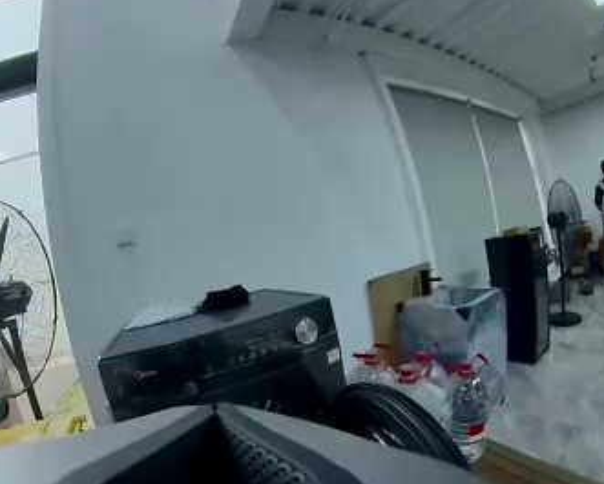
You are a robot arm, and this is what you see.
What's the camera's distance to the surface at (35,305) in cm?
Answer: 74.3 cm
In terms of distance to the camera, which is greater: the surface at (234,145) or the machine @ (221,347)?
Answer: the surface at (234,145)
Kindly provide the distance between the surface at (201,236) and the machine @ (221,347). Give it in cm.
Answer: 89.3 cm
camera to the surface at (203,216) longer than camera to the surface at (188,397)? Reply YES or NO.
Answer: YES
